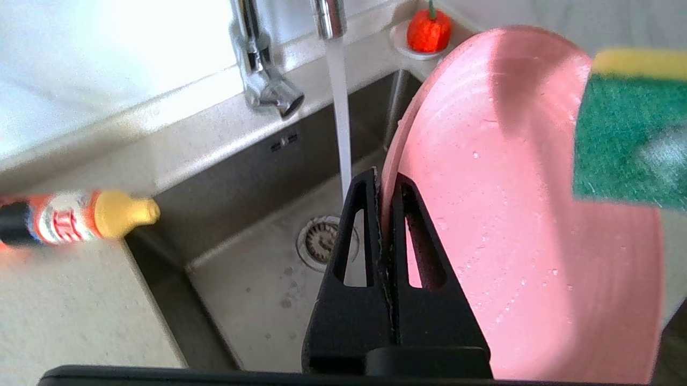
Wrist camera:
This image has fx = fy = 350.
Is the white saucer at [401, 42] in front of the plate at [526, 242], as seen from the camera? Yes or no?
no

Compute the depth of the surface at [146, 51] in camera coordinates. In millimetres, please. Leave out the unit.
385

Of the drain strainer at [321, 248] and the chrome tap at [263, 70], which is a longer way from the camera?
drain strainer

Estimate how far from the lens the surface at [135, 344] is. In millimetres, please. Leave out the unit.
338

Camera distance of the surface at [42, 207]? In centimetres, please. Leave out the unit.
34.6

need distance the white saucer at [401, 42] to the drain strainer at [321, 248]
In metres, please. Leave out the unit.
0.366

